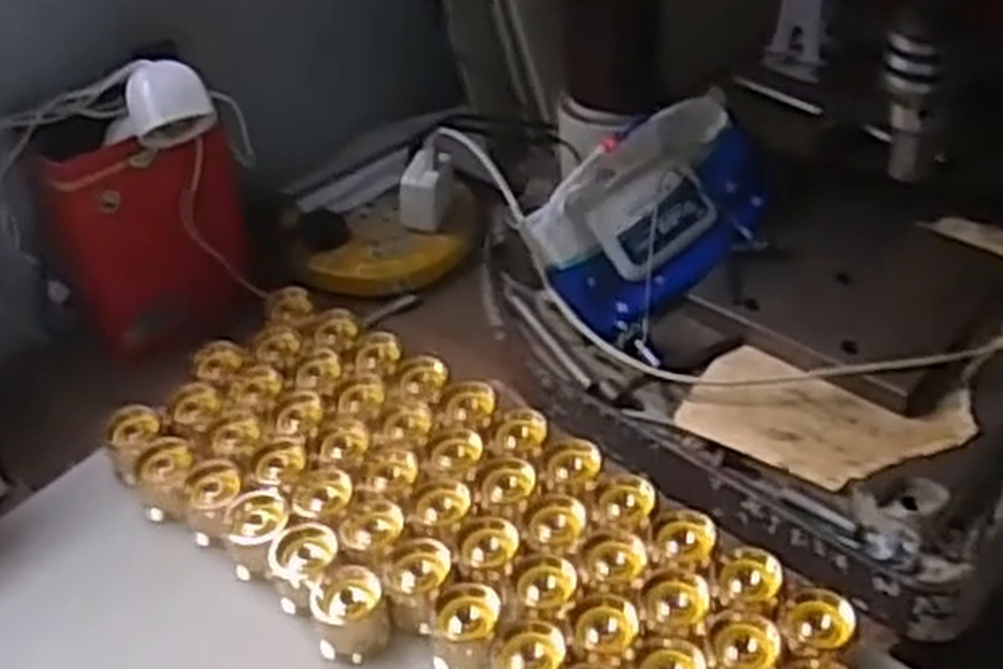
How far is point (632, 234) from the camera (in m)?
0.777
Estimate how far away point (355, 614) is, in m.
0.631
